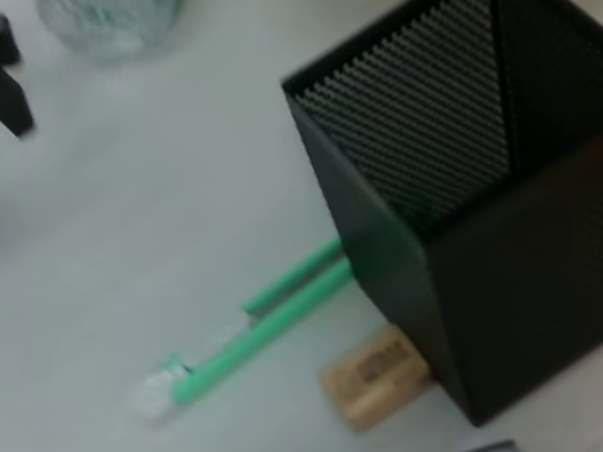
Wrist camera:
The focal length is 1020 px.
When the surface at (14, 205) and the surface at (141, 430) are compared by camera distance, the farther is the surface at (14, 205).
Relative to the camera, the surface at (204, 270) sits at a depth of 38.6 cm.
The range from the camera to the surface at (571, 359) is 32.5 cm.
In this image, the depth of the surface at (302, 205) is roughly 39.2 cm.
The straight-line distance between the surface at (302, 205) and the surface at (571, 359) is 11.8 cm.
